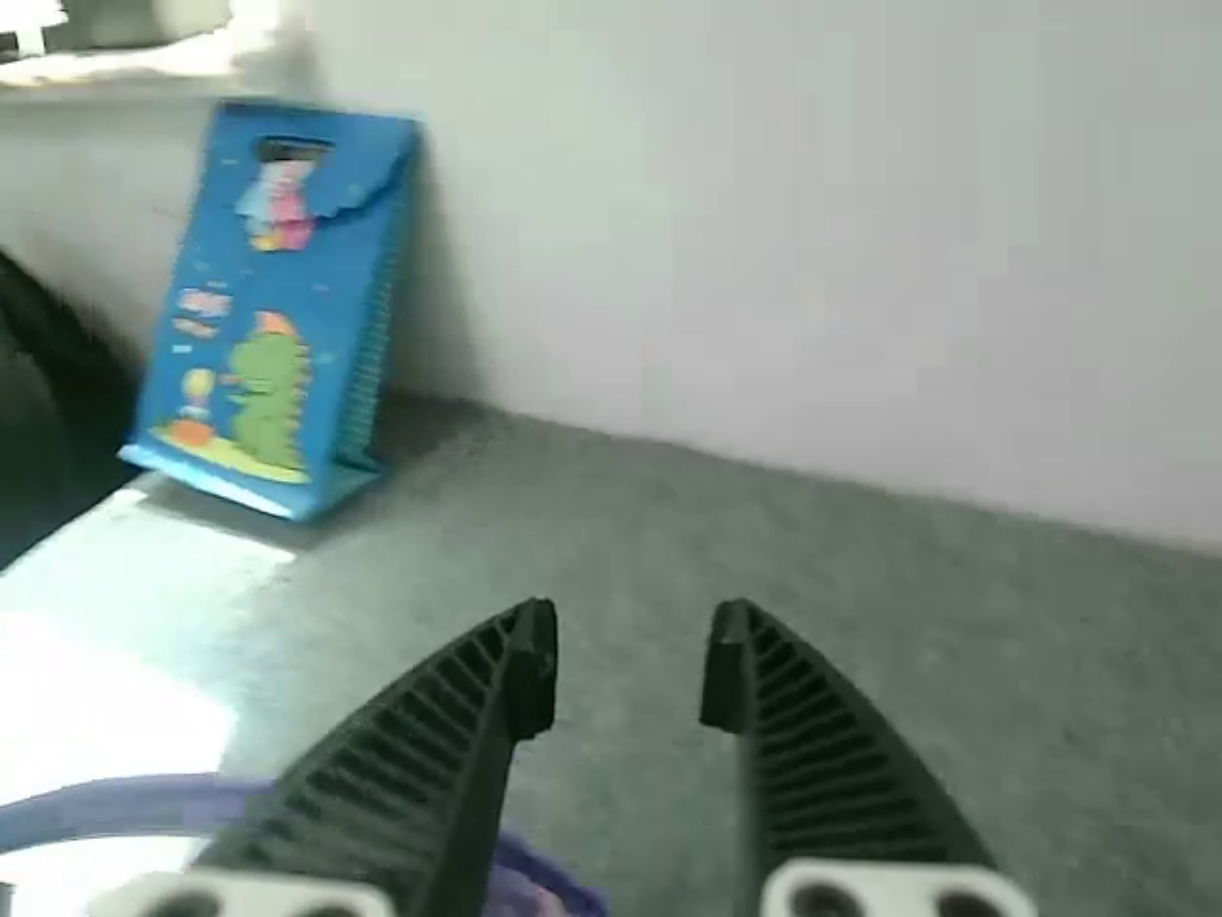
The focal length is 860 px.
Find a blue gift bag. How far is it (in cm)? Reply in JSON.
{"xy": [275, 306], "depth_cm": 58.8}
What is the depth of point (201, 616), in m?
0.509
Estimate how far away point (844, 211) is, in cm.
44.3
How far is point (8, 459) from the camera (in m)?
0.706
